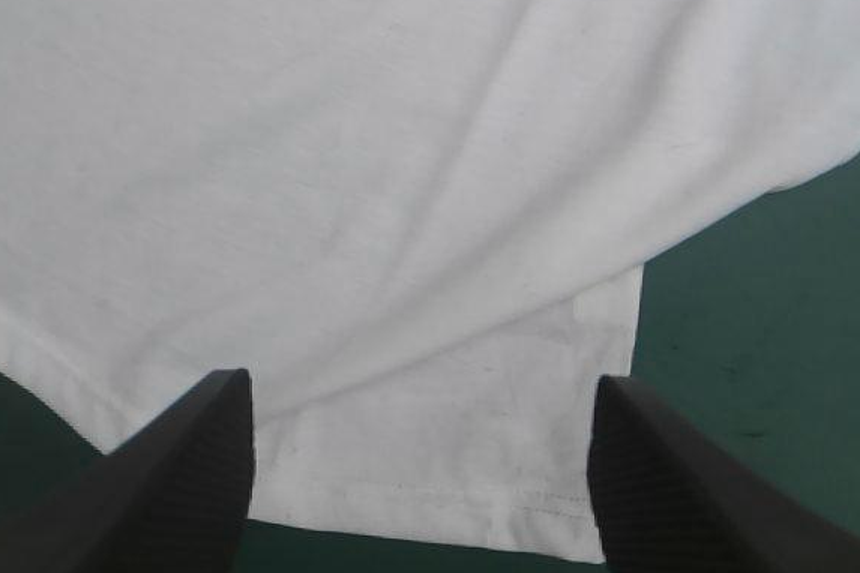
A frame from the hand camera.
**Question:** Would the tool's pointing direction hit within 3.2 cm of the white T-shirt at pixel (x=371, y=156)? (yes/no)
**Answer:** yes

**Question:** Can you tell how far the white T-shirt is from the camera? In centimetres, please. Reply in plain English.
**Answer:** The white T-shirt appears at a camera distance of 27.2 cm.

